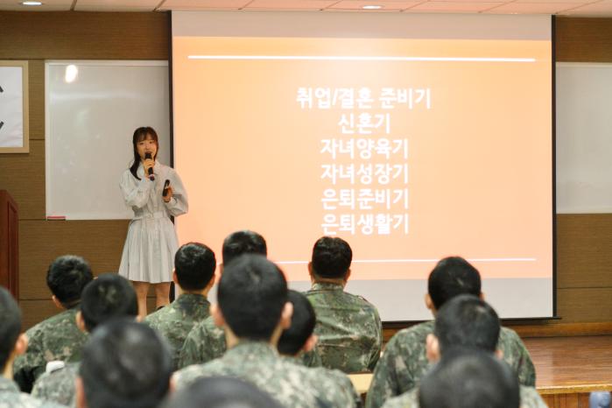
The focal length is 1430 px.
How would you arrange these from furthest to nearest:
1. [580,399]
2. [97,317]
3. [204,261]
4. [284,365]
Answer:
1. [580,399]
2. [204,261]
3. [97,317]
4. [284,365]

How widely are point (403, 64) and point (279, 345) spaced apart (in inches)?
292

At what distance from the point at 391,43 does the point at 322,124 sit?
2.84 ft

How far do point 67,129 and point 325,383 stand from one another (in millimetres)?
7971

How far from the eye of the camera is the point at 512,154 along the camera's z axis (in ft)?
37.6

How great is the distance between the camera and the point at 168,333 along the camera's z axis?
18.4 feet

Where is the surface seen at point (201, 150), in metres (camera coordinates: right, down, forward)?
(-0.79, -0.41, 10.83)

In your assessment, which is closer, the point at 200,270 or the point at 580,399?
the point at 200,270

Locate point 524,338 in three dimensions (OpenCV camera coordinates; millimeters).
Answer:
(1767, 1089, 11571)

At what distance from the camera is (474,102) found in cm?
1137

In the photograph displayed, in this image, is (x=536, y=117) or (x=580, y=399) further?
(x=536, y=117)

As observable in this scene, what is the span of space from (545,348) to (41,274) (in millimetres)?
3850

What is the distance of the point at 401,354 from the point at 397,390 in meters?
0.12

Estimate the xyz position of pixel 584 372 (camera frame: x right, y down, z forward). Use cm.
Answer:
(181, 109, 926)

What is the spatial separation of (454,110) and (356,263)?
145 centimetres

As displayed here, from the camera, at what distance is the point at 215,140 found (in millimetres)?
10887

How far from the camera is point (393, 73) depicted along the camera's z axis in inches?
440

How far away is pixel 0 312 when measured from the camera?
326cm

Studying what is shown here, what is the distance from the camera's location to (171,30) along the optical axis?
35.3 ft

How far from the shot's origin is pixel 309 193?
11.0m

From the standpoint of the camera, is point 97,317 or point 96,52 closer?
point 97,317

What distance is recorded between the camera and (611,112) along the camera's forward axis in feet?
39.2

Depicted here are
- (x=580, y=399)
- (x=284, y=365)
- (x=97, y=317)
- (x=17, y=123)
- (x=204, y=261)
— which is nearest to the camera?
(x=284, y=365)
